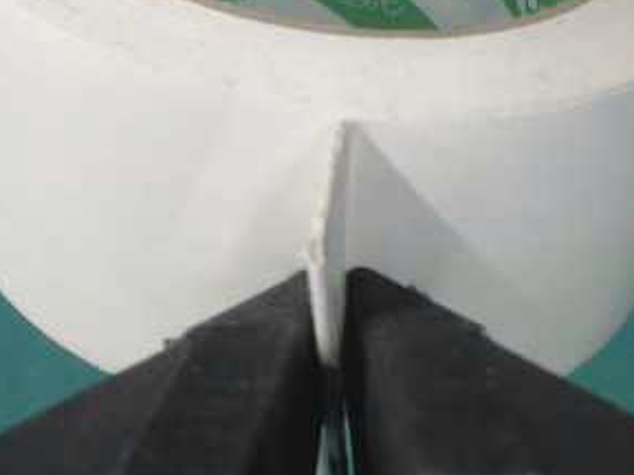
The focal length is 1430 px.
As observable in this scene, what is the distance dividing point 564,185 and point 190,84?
0.039 metres

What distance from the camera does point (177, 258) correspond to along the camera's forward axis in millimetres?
166

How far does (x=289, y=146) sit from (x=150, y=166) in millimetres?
18

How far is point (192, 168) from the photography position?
15.4cm

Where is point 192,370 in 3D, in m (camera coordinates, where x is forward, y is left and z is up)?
(0.107, 0.009, -0.010)

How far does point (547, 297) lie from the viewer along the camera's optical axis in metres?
0.156

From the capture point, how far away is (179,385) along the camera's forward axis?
4.06 inches

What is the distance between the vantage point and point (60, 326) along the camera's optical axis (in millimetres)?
167

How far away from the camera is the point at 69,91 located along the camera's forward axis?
141mm

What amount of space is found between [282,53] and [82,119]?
0.84 inches

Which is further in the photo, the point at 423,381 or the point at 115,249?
the point at 115,249

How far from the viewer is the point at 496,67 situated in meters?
0.140

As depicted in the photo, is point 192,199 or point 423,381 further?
point 192,199

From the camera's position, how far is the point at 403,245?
0.475 ft

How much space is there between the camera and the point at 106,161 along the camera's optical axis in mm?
144

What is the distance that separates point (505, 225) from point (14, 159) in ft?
0.174

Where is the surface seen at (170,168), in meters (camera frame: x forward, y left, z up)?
(0.148, 0.015, 0.007)

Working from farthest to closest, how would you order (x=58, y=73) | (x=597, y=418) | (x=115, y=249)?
(x=115, y=249)
(x=58, y=73)
(x=597, y=418)

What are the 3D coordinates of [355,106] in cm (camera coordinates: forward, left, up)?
(14.5, -0.4, 1.3)

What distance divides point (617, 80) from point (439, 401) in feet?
0.174

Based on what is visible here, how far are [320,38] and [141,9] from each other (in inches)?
0.70

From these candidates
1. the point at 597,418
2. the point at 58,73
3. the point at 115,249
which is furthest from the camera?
the point at 115,249

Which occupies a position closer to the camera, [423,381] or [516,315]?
[423,381]
